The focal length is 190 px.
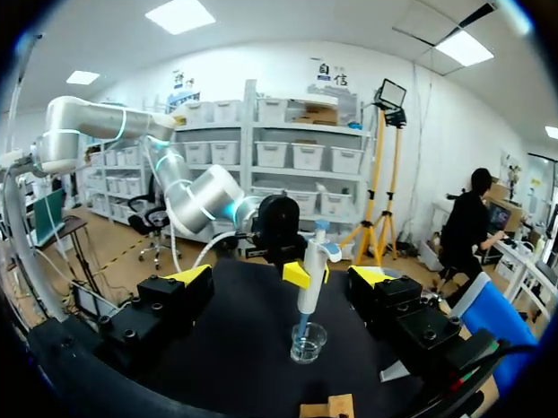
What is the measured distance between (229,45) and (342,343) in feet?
9.702

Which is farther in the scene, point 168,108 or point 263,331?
point 168,108

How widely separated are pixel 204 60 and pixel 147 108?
39.62 inches

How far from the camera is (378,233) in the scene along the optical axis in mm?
2145

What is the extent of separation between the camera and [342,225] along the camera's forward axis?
6.822ft

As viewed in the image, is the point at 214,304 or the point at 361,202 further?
the point at 361,202

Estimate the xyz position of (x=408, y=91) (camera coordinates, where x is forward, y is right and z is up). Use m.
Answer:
(1.635, 1.654, 1.471)

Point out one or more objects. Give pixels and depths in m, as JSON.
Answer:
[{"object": "white wall", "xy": [258, 67], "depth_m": 1.823}]

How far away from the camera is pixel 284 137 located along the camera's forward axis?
1990 mm

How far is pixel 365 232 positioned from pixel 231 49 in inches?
107.01

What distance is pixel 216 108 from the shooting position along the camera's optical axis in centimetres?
160.7

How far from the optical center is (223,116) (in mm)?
1630

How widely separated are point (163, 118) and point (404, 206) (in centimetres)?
255.7

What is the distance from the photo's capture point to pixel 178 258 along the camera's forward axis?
1.787 meters

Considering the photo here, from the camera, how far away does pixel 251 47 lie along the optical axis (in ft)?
5.678

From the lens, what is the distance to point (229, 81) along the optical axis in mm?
1913

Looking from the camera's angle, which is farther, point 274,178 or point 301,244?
point 274,178

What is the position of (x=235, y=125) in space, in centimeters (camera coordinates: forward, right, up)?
(161.6, -41.0, 78.1)
